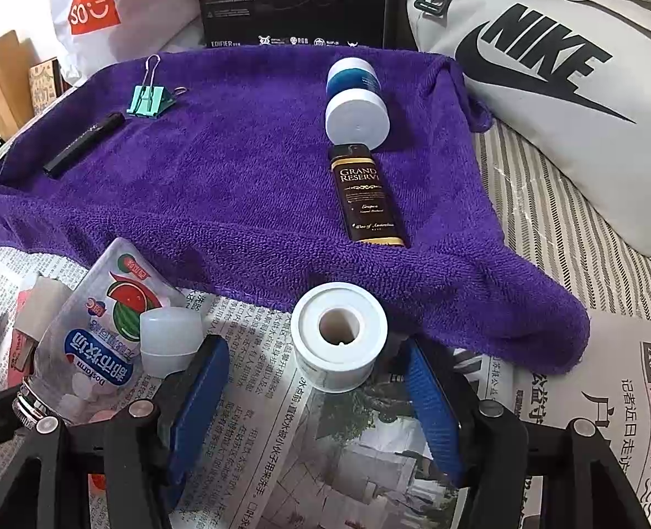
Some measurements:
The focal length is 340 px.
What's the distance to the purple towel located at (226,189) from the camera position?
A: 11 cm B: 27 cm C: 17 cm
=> C
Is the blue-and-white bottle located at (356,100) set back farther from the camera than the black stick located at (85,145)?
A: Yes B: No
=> B
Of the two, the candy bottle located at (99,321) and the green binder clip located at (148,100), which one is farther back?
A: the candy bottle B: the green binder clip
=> B
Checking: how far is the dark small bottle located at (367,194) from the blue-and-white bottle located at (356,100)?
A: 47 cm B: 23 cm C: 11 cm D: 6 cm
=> D
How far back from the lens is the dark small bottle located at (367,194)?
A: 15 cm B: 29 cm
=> A
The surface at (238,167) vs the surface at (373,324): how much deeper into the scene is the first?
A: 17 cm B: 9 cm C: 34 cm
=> B
